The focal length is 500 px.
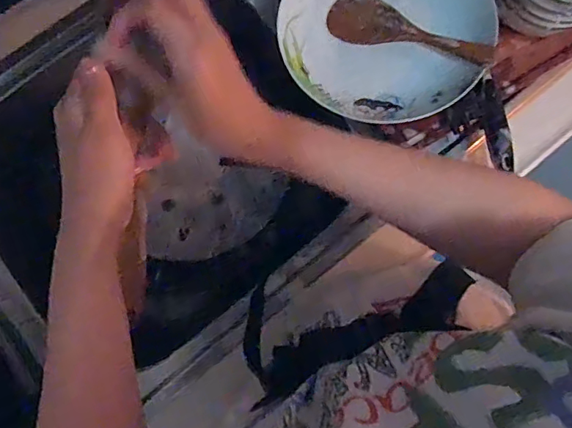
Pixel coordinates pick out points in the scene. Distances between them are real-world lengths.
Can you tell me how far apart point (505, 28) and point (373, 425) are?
1.589 ft

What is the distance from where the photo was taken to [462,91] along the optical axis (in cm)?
50.8

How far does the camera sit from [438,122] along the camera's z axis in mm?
595

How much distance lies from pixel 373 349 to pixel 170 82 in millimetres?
220

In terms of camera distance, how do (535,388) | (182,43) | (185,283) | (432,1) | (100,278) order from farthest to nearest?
1. (185,283)
2. (432,1)
3. (100,278)
4. (182,43)
5. (535,388)

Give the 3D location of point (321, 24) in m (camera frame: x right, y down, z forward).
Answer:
(0.041, -0.218, 0.549)

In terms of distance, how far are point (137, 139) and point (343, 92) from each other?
259 millimetres

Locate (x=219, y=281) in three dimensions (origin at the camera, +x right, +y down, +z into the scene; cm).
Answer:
(-9.7, 9.4, 75.7)

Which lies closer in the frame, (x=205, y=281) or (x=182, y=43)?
(x=182, y=43)

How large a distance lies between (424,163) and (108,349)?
10.21 inches

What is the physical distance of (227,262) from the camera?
2.478ft

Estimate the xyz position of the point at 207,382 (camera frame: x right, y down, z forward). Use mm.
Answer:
(-87, 181, 582)

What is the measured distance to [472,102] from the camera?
56.7 centimetres

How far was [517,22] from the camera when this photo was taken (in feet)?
1.816

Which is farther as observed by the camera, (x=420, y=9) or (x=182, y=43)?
(x=420, y=9)

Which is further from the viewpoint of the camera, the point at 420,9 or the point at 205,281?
the point at 205,281

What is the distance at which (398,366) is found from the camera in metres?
0.319

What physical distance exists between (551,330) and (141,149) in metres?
0.292

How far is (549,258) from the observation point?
30.6cm

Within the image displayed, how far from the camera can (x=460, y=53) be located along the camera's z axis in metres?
0.503

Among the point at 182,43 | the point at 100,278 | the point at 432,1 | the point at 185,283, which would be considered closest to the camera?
the point at 182,43

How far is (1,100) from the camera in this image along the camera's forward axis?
2.014 ft
